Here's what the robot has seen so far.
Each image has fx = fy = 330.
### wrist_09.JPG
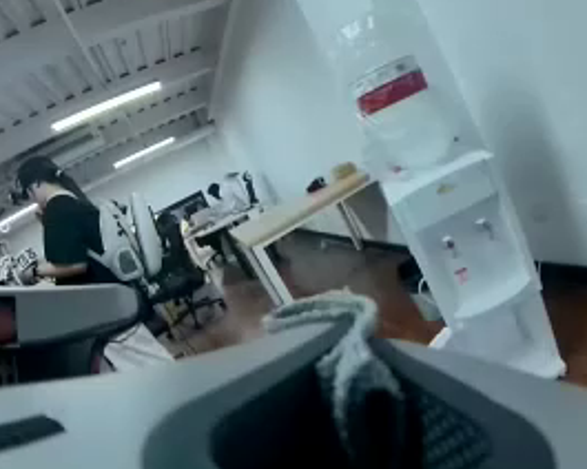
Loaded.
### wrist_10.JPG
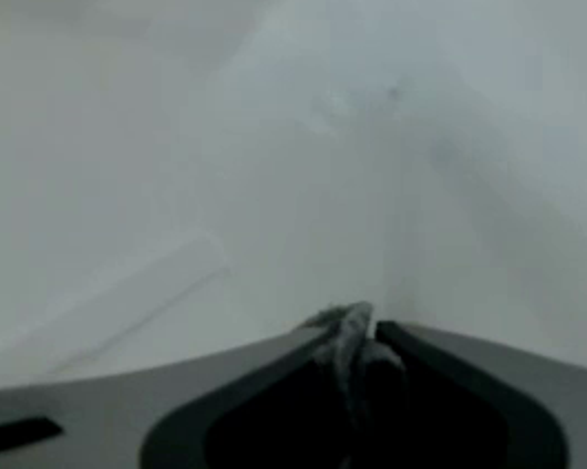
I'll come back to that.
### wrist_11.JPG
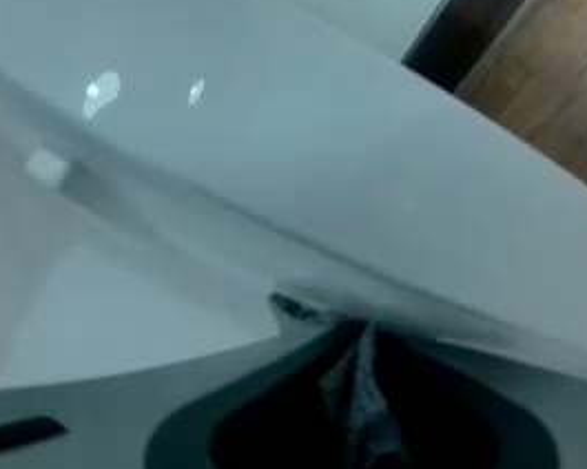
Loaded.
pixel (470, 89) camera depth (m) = 0.4
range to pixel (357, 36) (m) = 0.4
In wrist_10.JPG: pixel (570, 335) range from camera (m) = 0.1
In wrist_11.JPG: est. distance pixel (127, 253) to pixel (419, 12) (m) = 0.5
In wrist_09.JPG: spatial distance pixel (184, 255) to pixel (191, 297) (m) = 0.5
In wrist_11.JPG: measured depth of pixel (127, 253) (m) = 0.2
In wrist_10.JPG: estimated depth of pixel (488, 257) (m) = 0.1
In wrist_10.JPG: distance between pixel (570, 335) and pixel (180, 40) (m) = 0.2
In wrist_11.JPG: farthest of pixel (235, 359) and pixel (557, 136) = pixel (557, 136)
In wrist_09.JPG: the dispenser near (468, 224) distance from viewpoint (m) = 0.8
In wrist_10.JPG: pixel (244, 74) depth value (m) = 0.1
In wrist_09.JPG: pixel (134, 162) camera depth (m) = 4.6
